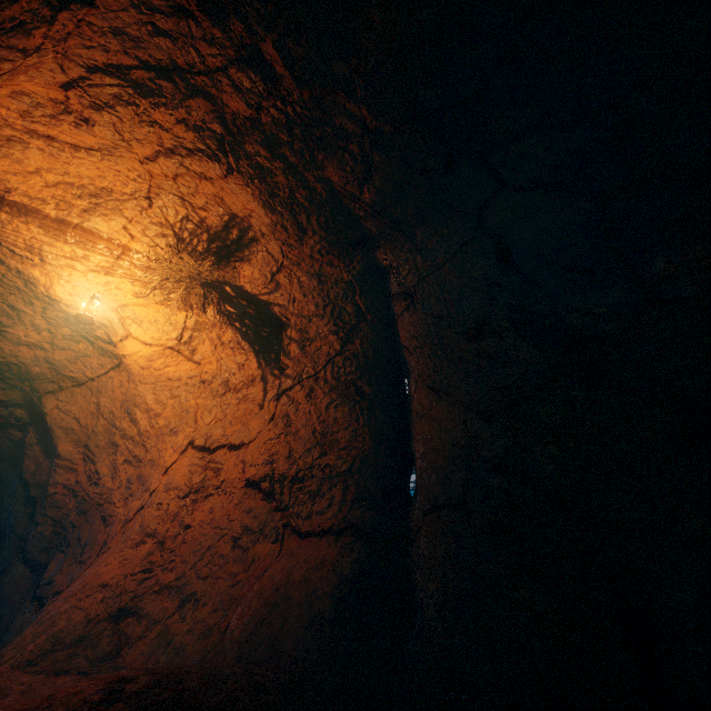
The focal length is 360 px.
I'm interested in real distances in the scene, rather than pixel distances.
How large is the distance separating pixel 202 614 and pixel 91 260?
5.06 m

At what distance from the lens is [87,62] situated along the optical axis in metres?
3.21

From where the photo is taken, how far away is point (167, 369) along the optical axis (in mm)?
6078

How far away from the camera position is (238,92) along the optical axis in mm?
3404

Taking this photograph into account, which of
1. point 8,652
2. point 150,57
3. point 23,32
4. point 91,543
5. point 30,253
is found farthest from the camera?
point 91,543

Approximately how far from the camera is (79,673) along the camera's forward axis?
11.1 ft

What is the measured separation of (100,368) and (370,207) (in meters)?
5.76

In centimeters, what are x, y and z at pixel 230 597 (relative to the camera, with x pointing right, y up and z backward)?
(-129, -250, -368)

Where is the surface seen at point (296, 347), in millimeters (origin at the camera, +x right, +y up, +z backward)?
(-874, 123, -5230)

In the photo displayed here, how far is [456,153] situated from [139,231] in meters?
4.47

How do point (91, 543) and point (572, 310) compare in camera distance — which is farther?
point (91, 543)

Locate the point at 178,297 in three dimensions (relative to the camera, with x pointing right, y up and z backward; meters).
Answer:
(-2.74, 0.90, -5.50)

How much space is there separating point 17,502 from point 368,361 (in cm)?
733

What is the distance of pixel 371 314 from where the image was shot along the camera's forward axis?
5008mm

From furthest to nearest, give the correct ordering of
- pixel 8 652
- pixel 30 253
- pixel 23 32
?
pixel 30 253, pixel 8 652, pixel 23 32

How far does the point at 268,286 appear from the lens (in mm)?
5445

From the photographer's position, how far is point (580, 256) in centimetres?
404

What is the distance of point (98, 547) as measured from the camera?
548cm

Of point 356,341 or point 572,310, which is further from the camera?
point 356,341

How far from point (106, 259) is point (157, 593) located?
4661 mm

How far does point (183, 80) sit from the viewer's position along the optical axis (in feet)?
11.1

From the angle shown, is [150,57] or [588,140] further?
[588,140]

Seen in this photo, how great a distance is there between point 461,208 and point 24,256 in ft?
20.0
